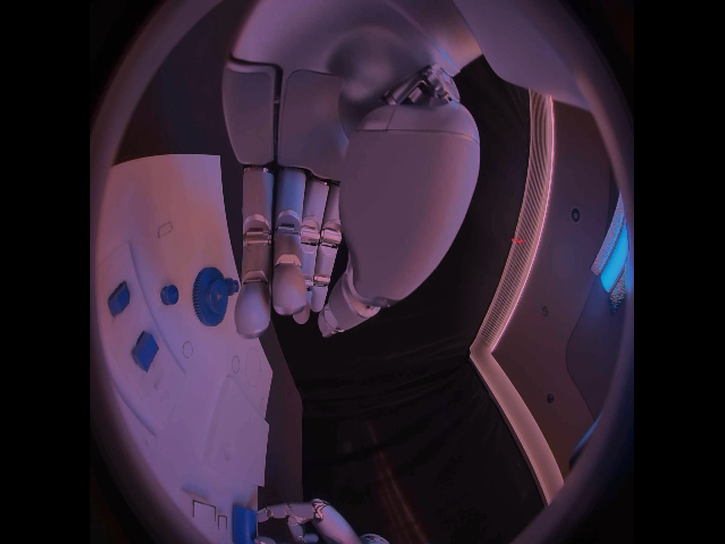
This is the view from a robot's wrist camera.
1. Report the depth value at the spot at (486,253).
89.1 cm.
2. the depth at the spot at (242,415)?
15.6 cm.
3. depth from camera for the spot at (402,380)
110.3 cm.
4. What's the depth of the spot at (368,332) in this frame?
87.9 cm.
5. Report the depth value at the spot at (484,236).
84.0 cm.
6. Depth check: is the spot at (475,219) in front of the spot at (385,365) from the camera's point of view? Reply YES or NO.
YES.
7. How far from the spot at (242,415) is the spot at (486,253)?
135.0 cm.
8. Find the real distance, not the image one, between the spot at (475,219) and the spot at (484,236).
16.0 cm.
